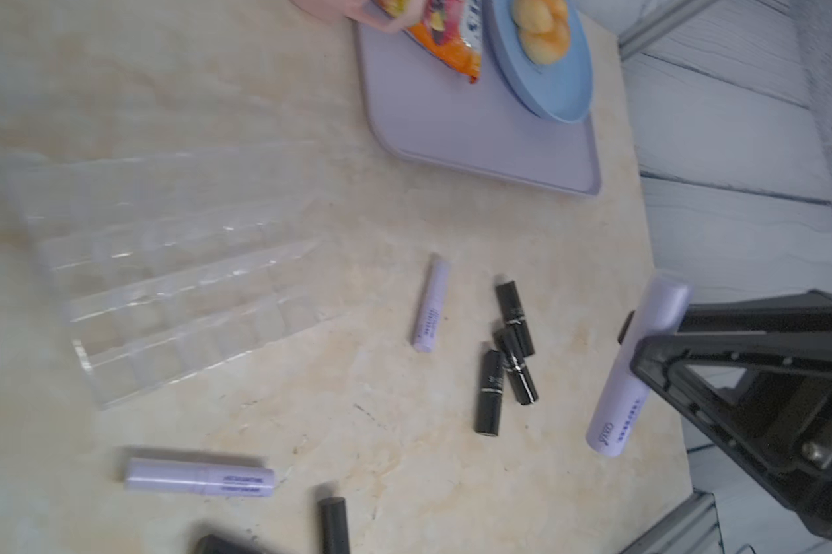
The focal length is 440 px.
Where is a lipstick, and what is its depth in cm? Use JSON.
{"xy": [517, 370], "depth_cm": 43.9}
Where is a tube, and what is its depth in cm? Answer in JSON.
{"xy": [667, 296], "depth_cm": 16.2}
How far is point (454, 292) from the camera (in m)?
0.42
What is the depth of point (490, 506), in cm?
41.0
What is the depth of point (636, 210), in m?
0.69
